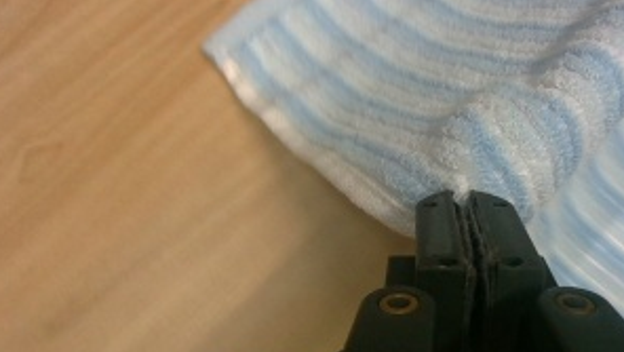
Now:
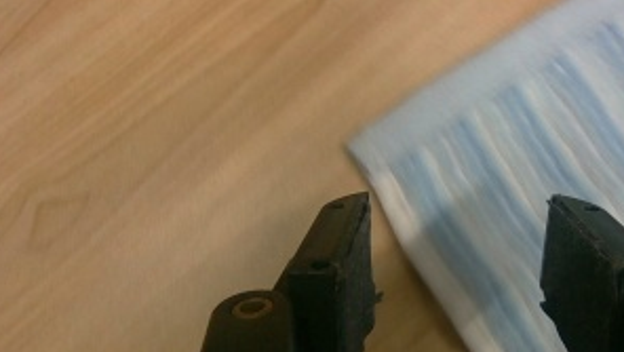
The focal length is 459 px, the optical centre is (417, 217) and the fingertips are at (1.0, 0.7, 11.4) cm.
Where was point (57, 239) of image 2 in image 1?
[39, 173]
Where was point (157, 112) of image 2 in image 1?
[110, 85]
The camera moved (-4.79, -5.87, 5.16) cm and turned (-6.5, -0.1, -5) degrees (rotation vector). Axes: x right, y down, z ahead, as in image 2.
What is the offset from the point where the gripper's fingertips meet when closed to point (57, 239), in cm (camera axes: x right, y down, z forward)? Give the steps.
Same point in image 1: (39, 173)
Lens distortion: small
With the camera's turn undone = (39, 173) rotated by (6.5, 0.1, 5) degrees = (40, 86)
Parallax in y = 86 - 239 = -153 px
Pixels from centre = 86 - 217 = -131 px
Depth = (focal length * move down - pixels from centre * move ahead) / parallax = (459 * (-5.87) - (-131) * 5.16) / (-153) = (-2694.33 - (-675.96)) / (-153) = -2018.37 / (-153) = 13.2 cm
Right of the camera = (x - centre x) * depth / focal length = (57 - 417) * 13.2 / 459 = -10.4 cm
Down from the camera = (y - centre y) * depth / focal length = (239 - 217) * 13.2 / 459 = 0.6 cm
Offset = (right, down, depth) - fingertips = (-10.4, 0.6, 13.2) - (1.0, 0.7, 11.4) = (-11.4, -0.1, 1.8) cm
Would the fingertips close on that exact spot? no
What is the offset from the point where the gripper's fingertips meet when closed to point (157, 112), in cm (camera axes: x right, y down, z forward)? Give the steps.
Same point in image 1: (110, 85)
Lens distortion: small
With the camera's turn undone = (110, 85) rotated by (6.5, 0.1, 5) degrees = (113, -1)
Parallax in y = -1 - 112 = -113 px
Pixels from centre = -1 - 217 = -218 px
Depth = (focal length * move down - pixels from centre * move ahead) / parallax = (459 * (-5.87) - (-218) * 5.16) / (-113) = (-2694.33 - (-1124.88)) / (-113) = -1569.45 / (-113) = 13.9 cm
Right of the camera = (x - centre x) * depth / focal length = (157 - 417) * 13.9 / 459 = -7.9 cm
Down from the camera = (y - centre y) * depth / focal length = (112 - 217) * 13.9 / 459 = -3.2 cm
Offset = (right, down, depth) - fingertips = (-7.9, -3.2, 13.9) - (1.0, 0.7, 11.4) = (-8.9, -3.9, 2.5) cm
Would the fingertips close on that exact spot? no
